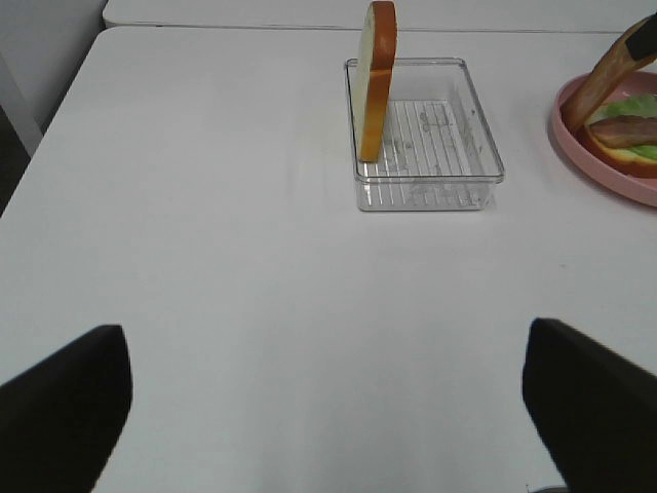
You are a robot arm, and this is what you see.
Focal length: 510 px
Is the bread located at (377, 46) leftward or rightward of the gripper? Answer in JSON.
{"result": "right"}
Still short of the bread located at (377, 46) after the jaws advance 20 centimetres straight ahead? Answer in JSON.
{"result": true}
To aim straight at the bread located at (377, 46), how far up or down in the gripper's frame should the gripper travel? Measure in cm. Answer in JSON. Positive means down.
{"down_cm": -6.0}
